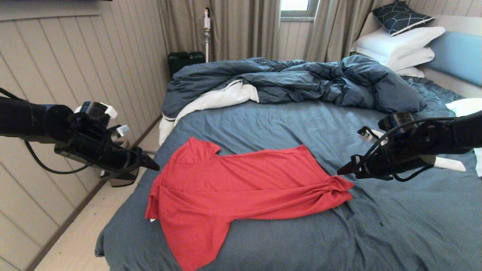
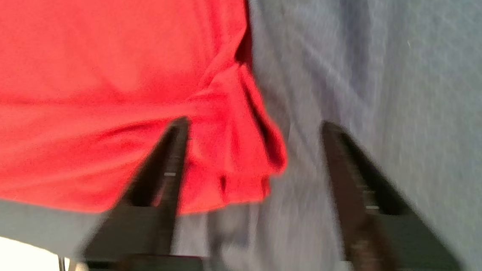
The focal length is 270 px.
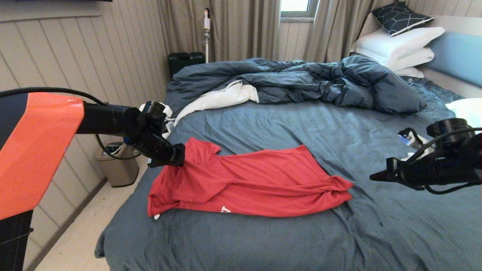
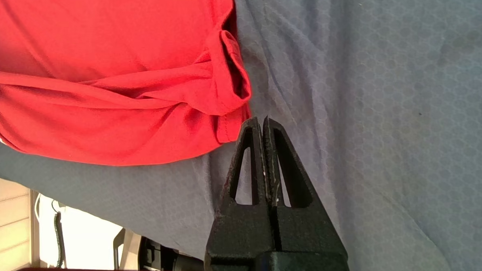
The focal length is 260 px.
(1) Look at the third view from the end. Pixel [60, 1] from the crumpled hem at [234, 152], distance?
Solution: about 17.8 cm
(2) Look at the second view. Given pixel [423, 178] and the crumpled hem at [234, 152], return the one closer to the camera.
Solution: the crumpled hem at [234, 152]
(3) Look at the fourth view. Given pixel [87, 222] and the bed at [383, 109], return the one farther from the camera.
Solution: pixel [87, 222]
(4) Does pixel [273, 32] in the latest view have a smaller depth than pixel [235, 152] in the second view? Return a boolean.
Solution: false
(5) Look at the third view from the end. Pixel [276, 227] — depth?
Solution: about 19.4 cm
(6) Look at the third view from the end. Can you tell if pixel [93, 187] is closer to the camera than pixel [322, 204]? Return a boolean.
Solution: false
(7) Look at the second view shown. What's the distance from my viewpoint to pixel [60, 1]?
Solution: about 20.1 cm
